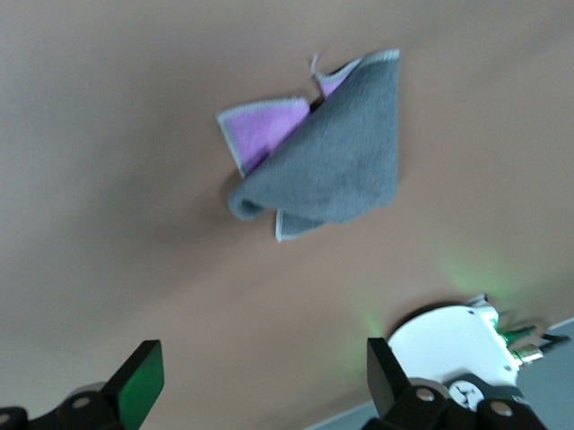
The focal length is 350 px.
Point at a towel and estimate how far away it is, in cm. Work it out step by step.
Location: (321, 166)
Opposite edges: (234, 158), (397, 136)
Size in the image = √((397 - 234)² + (158 - 136)²) = 164 px
Physical size ≈ 13.3 cm
Distance = focal length × physical size / size in the image = 350 × 13.3 / 164 = 28.4 cm
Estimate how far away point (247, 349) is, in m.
0.473
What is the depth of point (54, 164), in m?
0.265
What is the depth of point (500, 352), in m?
0.445
